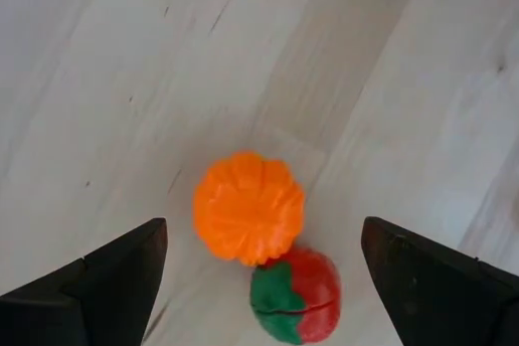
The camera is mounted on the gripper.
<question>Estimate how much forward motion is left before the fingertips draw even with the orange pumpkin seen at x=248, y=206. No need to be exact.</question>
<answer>2 centimetres.</answer>
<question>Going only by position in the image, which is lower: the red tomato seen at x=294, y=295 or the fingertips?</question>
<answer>The red tomato seen at x=294, y=295 is lower in the image.</answer>
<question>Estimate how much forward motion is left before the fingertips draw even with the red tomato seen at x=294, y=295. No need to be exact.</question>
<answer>1 centimetre.</answer>
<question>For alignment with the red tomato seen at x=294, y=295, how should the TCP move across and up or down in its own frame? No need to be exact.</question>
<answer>2 centimetres right, 4 centimetres down.</answer>
